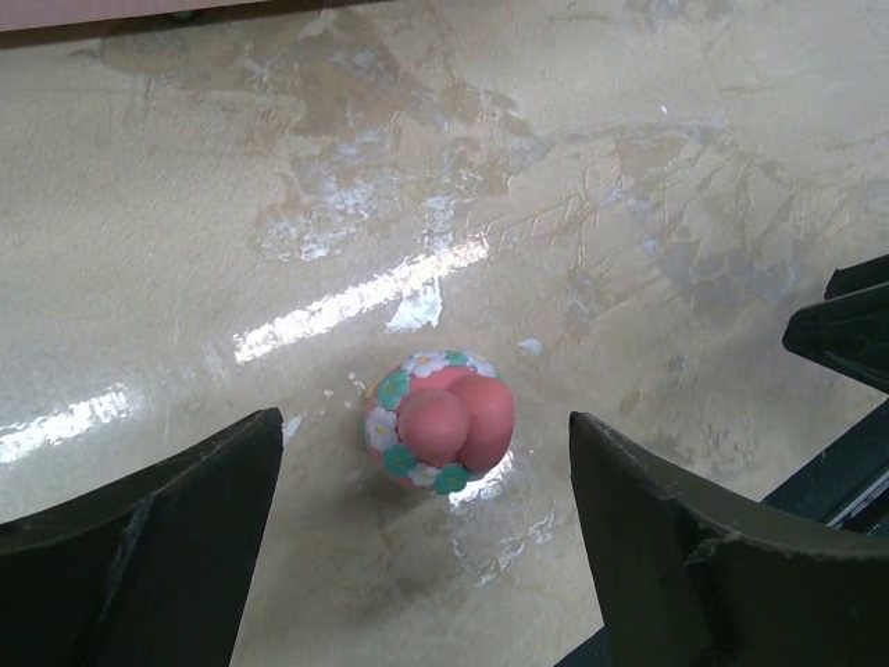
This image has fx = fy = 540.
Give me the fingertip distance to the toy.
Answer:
2 centimetres.
